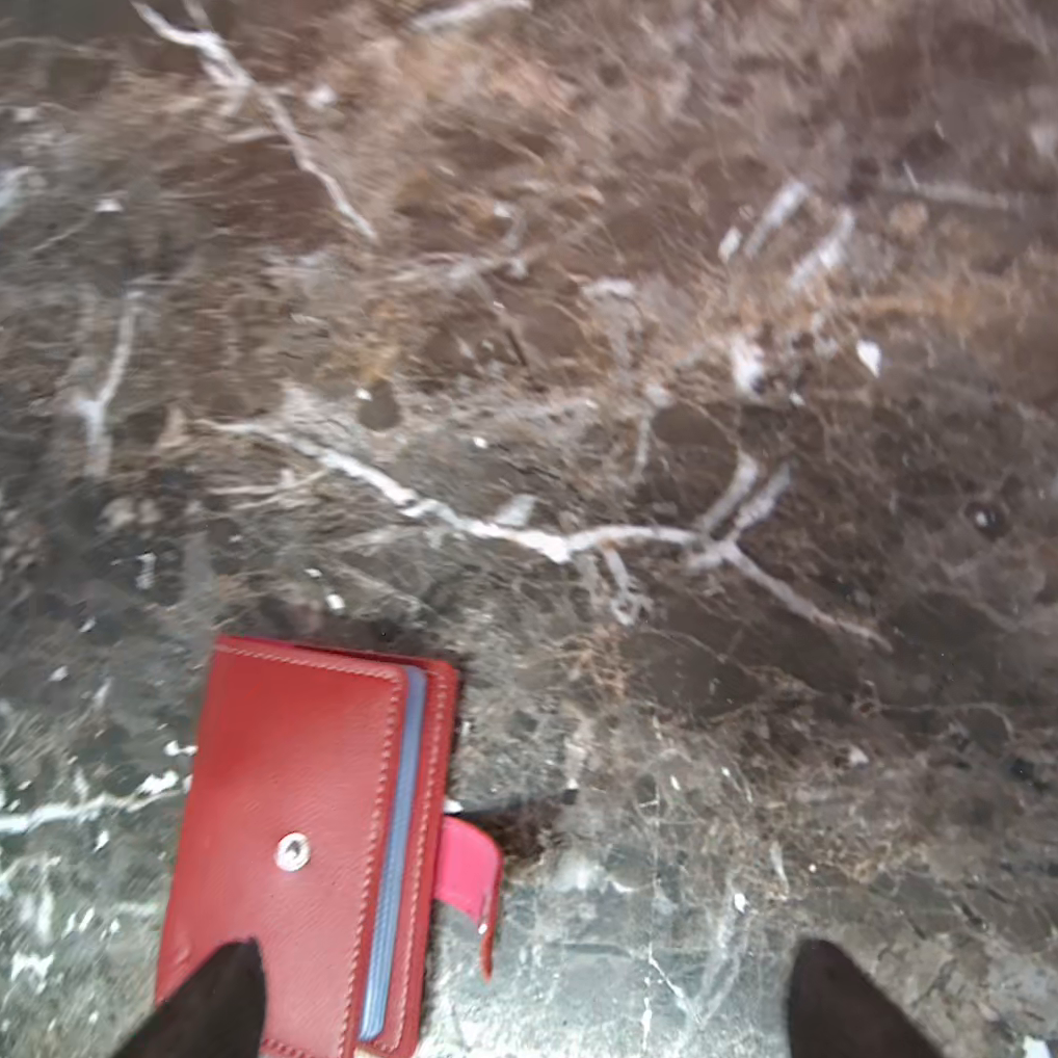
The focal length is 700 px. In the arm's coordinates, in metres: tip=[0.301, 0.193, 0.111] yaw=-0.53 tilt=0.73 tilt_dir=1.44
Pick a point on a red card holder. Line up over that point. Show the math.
Red card holder: pixel (301, 710)
Going straight down, the gripper lands at: (645, 854)
Error right in the image ≈ -0.096 m
Error up in the image ≈ 0.034 m
Image right, in the arm's axes = (cos(yaw), sin(yaw)) = (cos(-0.53), sin(-0.53)) = (0.863, -0.506)
Image up, in the arm's axes = (-sin(yaw), cos(yaw)) = (0.506, 0.863)
Move = error right * image right + error up * image up = -0.096 * (0.863, -0.506) + 0.034 * (0.506, 0.863) = (-0.066, 0.078) m
Goal = tip + move = (0.301, 0.193) + (-0.066, 0.078) = (0.235, 0.271) m
Length of the move = sqrt((-0.066)^2 + 0.078^2) = 0.102 m
Lined up before moving (within 0.02 m)? 0.102 >= 0.02, so no
